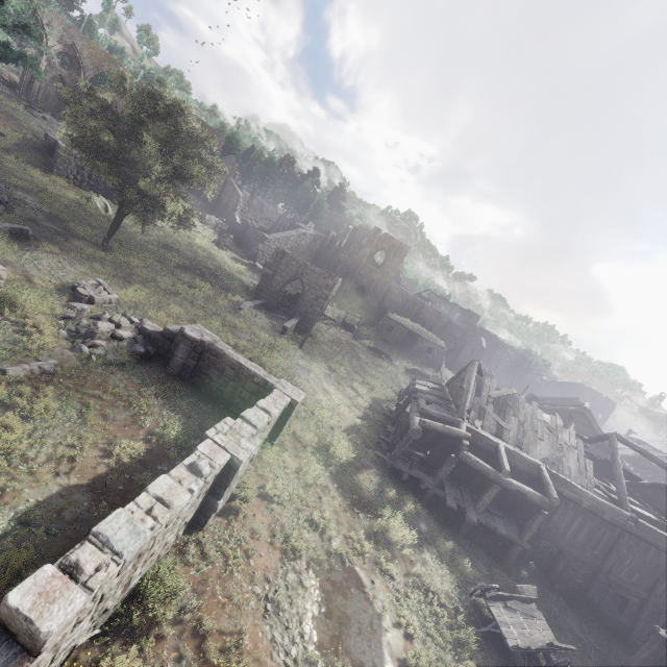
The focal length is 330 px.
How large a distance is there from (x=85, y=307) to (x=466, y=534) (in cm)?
2023

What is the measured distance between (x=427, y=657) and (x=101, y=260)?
2305 cm

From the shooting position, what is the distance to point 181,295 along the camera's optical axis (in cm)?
2130

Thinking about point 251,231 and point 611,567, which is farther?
point 251,231

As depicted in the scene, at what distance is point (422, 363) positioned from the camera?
40062mm

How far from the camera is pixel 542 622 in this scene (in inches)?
493

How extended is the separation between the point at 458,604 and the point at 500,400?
1218 cm

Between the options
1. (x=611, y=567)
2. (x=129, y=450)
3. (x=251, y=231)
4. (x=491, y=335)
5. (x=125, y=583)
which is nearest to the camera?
(x=125, y=583)

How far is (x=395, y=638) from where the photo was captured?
9773mm

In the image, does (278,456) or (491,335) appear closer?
(278,456)

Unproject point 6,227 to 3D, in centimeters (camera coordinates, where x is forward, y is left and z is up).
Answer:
(1538, 1506, 488)

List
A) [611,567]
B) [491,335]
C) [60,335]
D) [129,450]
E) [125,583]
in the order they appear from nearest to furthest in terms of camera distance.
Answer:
[125,583] < [129,450] < [60,335] < [611,567] < [491,335]

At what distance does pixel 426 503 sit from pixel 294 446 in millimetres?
7502

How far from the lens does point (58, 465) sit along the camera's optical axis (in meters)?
8.48

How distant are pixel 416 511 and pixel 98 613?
12.8 metres

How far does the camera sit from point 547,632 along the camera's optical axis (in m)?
12.3

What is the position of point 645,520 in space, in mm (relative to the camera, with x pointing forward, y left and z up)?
(18516, -17329, -10386)

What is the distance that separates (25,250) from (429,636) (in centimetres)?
2241

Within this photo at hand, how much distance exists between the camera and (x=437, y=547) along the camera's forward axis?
13.9 metres

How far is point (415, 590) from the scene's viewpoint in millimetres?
11703

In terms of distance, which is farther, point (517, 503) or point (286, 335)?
point (286, 335)

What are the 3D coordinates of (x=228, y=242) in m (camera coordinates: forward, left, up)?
(37.75, 11.86, 10.32)

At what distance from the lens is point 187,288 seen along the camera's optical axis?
2242 centimetres
